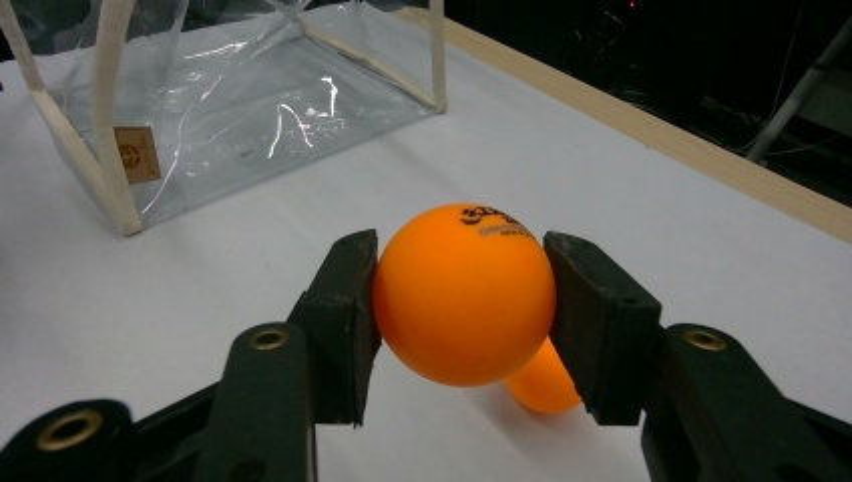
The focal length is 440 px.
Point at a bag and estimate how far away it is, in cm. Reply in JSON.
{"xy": [199, 95], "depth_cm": 35.9}
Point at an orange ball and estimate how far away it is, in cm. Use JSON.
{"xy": [463, 280], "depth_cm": 8.0}
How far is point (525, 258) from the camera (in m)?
0.09
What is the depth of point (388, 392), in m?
0.19
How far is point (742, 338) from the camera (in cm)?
22.5
